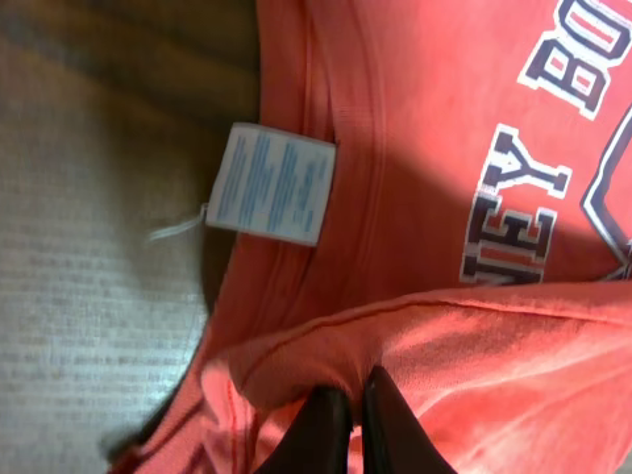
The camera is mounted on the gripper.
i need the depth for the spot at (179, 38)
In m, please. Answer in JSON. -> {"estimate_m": 0.125}
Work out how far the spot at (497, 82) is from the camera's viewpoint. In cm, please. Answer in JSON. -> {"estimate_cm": 14.8}
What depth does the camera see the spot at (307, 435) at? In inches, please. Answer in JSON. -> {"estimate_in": 2.5}
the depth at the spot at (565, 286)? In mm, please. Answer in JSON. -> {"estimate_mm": 169}
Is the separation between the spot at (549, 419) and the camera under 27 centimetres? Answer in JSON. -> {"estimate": true}
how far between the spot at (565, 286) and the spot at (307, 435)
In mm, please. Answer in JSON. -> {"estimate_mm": 149}
